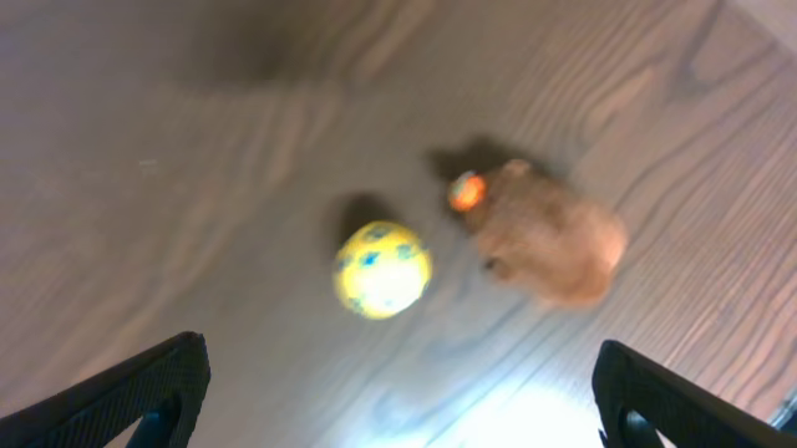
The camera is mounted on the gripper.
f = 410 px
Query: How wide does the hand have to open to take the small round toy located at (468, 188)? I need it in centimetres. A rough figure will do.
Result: 3cm
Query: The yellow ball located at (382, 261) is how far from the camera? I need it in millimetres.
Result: 272mm
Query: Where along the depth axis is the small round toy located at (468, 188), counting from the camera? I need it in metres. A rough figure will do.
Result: 0.29m
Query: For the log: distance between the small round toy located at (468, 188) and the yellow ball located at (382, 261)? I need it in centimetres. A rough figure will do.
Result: 8cm
